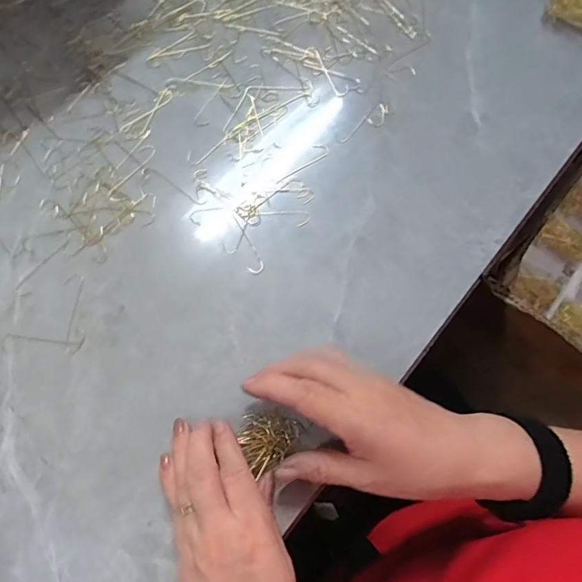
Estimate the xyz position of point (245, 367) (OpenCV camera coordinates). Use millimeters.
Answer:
(-35, 58, 345)

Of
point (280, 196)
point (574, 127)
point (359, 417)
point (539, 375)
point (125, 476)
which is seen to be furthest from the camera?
point (539, 375)

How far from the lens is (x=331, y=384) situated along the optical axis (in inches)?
11.36

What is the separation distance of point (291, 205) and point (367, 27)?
225 millimetres

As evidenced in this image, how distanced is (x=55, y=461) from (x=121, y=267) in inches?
6.01

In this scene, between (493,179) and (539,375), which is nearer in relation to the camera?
(493,179)

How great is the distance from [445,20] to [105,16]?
1.151ft

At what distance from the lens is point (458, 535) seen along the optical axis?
31.6cm

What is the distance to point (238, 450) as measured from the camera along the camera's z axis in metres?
0.298

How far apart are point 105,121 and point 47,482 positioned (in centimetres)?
31.0

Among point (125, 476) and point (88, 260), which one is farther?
point (88, 260)

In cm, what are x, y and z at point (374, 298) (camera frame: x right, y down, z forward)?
(6.6, 0.7, 37.5)

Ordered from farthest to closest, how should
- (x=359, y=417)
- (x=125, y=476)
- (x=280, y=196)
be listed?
(x=280, y=196) → (x=125, y=476) → (x=359, y=417)

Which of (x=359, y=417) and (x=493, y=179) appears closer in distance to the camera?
(x=359, y=417)

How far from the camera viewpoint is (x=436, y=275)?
0.388m

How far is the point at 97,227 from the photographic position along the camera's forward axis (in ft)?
1.251

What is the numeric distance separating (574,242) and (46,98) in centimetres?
66.3

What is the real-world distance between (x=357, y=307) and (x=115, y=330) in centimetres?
19.0

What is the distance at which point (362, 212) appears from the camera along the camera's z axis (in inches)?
15.97

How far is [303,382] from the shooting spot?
28.8 centimetres

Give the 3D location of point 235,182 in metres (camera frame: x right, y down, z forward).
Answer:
(-0.050, -0.094, 0.407)

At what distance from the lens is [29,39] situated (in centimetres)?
45.3

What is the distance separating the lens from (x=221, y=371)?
1.125ft
